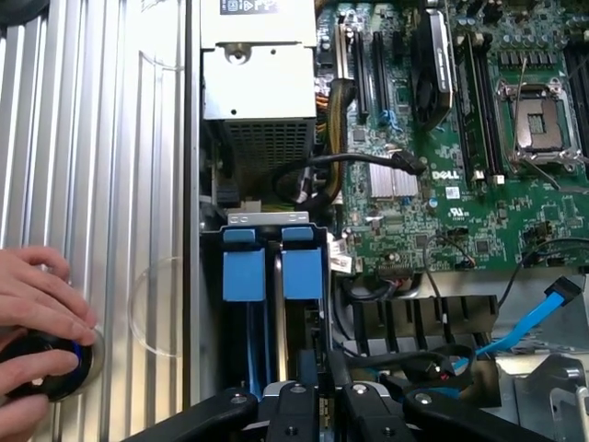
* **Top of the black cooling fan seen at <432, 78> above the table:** 8.9 centimeters.
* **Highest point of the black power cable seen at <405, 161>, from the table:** 10.4 centimeters.
